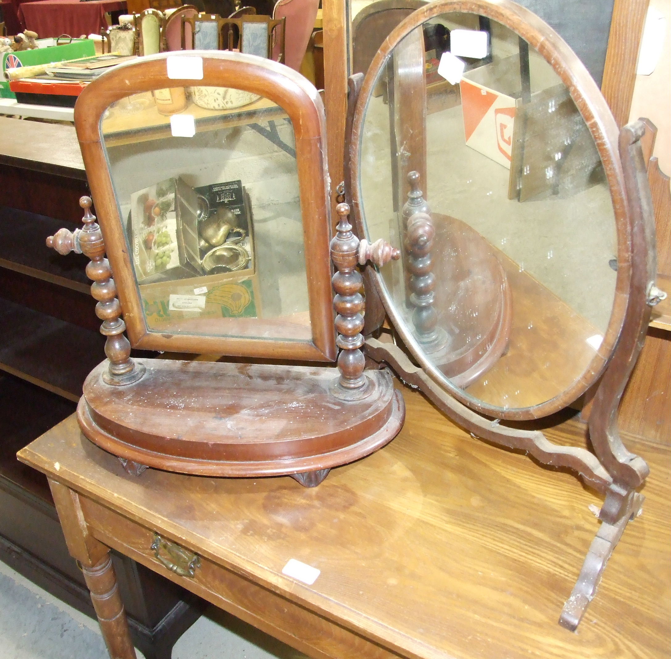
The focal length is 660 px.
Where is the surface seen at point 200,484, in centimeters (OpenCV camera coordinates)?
(-18, 20, 88)

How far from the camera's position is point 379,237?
88 cm

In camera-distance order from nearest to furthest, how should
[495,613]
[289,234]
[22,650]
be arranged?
[495,613], [289,234], [22,650]

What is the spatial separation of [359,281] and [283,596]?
0.37m

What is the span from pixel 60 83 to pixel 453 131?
50.7 inches

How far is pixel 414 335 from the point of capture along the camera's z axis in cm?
90

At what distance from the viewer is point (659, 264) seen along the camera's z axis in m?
0.79

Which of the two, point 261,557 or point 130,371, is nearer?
point 261,557

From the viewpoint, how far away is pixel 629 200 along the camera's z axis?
0.59 m

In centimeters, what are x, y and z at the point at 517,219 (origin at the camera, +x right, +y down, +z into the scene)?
(20, -12, 72)

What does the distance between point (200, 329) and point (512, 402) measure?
427 mm

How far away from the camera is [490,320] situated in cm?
81

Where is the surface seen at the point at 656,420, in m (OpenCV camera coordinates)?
(0.43, 0.12, 0.89)

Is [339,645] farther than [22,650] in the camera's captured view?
No

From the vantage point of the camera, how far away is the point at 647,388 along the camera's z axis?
88cm

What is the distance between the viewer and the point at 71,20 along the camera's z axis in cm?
446

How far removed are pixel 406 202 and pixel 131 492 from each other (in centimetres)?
52

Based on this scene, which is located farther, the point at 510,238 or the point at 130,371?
the point at 130,371

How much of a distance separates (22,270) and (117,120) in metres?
0.65

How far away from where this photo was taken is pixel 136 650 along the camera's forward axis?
4.85 feet

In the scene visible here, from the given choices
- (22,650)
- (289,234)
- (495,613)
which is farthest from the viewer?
(22,650)

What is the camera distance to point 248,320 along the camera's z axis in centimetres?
90

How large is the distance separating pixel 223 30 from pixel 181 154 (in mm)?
758
